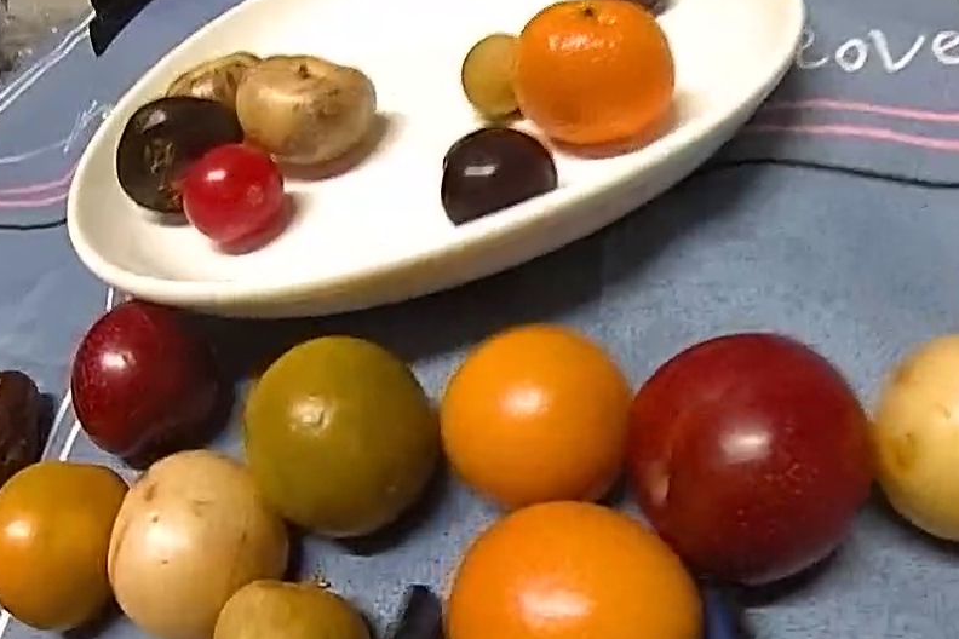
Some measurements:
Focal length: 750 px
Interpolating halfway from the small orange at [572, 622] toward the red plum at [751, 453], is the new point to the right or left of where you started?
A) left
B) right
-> B) right
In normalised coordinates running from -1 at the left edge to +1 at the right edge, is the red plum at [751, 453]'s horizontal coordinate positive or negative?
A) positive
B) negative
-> A) positive
